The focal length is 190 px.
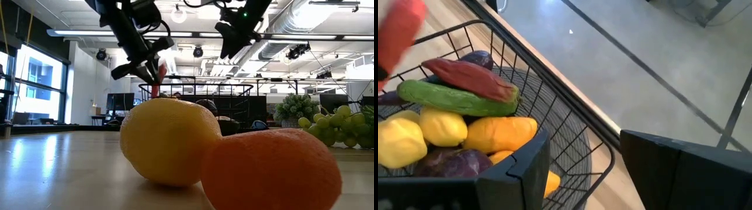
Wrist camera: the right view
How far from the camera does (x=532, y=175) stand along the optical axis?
0.218ft

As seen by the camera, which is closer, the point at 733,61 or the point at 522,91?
the point at 522,91

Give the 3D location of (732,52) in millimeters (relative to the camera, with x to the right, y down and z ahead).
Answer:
(2030, -658, 2337)

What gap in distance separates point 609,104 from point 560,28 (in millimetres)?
908

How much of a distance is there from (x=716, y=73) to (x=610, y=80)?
1341mm

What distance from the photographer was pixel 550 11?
6.355ft

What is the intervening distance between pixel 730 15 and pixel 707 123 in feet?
5.869

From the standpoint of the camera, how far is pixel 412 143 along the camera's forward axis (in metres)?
0.222

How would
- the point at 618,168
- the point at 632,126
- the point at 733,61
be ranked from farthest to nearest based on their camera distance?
the point at 733,61
the point at 632,126
the point at 618,168

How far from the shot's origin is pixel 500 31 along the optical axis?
0.440 meters

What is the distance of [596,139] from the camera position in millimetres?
380

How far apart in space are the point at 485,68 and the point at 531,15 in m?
1.792

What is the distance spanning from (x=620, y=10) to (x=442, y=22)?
2217 mm

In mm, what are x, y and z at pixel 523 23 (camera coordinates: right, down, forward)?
(-422, -772, 1777)

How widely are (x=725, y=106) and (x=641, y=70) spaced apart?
0.932m

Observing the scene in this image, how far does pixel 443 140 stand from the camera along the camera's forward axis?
0.827 feet

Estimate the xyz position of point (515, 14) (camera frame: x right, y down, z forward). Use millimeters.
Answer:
(-514, -876, 1806)

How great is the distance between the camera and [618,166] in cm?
36.5

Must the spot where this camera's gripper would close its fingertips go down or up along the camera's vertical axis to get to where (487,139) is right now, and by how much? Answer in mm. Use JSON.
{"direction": "down", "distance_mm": 32}

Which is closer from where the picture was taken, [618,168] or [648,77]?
[618,168]

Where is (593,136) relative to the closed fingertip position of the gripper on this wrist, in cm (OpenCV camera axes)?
(3.9, 4.4, 27.1)

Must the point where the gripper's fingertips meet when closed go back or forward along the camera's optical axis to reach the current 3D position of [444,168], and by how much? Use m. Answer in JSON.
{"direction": "forward", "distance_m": 0.105}

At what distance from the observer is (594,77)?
1653 mm

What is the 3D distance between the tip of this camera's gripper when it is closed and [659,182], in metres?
0.047

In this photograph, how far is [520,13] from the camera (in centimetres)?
182.6

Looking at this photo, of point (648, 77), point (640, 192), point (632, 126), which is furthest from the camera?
point (648, 77)

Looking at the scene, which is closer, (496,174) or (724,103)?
(496,174)
